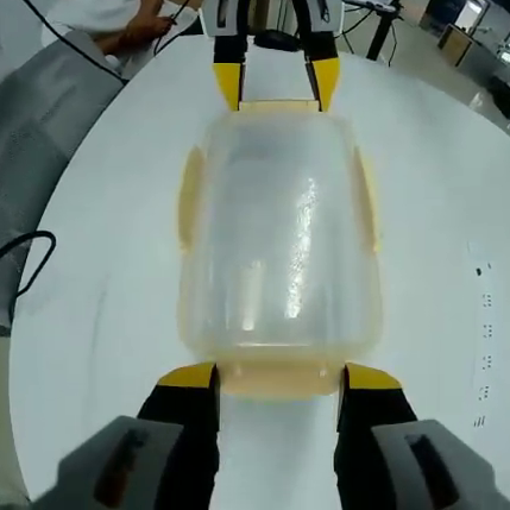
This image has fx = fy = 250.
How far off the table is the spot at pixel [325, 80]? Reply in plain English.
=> Its height is 128 millimetres.
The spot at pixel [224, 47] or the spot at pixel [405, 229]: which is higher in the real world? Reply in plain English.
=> The spot at pixel [224, 47] is higher.
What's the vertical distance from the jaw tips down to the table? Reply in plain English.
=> The tips are 85 millimetres up.
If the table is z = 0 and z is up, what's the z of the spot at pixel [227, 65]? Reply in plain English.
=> It's 130 millimetres up.
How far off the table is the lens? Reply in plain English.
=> It's 222 millimetres up.
